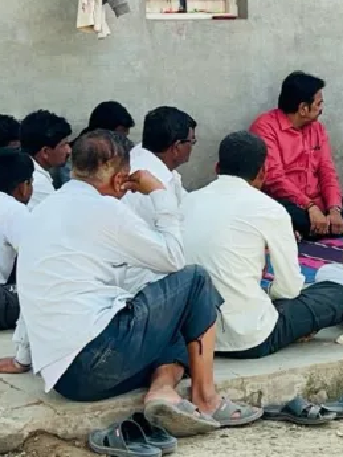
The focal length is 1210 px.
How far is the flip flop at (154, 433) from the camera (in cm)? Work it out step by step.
Opposite edges: (131, 416), (175, 450)
True span ≈ 20.9 cm
Apparent span = √((175 − 131)² + (450 − 416)²) = 56 px
Distance = focal length × true span ÷ apparent span = 1210 × 20.9 ÷ 56 = 451.6 cm
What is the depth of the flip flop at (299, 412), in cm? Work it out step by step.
Opposite edges: (263, 407), (335, 418)
True span ≈ 29.3 cm
Apparent span = √((335 − 263)² + (418 − 407)²) = 73 px
Distance = focal length × true span ÷ apparent span = 1210 × 29.3 ÷ 73 = 485.7 cm
